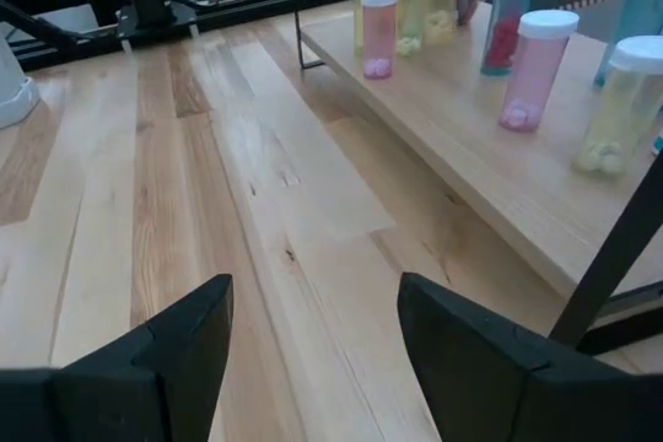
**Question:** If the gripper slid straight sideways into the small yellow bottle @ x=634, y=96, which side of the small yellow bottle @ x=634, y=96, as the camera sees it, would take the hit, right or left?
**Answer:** left

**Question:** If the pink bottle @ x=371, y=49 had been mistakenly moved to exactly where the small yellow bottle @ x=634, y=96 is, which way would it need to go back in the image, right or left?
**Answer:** left

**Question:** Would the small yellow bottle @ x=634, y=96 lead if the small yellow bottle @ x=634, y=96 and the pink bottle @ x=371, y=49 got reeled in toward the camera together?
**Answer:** yes

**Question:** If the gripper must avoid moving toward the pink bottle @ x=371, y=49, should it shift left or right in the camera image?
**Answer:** left

